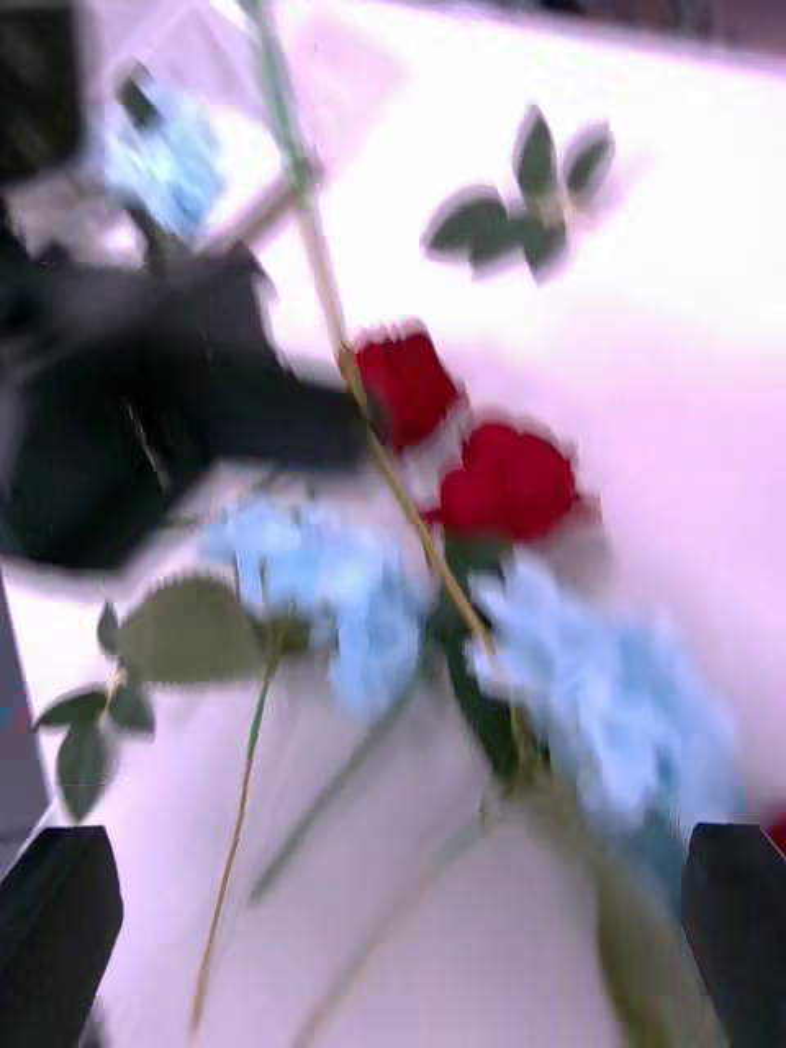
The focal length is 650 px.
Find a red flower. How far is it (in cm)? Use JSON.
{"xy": [413, 390], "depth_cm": 38.9}
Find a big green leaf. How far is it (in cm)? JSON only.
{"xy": [82, 762], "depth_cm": 49.6}
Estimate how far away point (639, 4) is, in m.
1.217
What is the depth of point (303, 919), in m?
0.357
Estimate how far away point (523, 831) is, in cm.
31.5
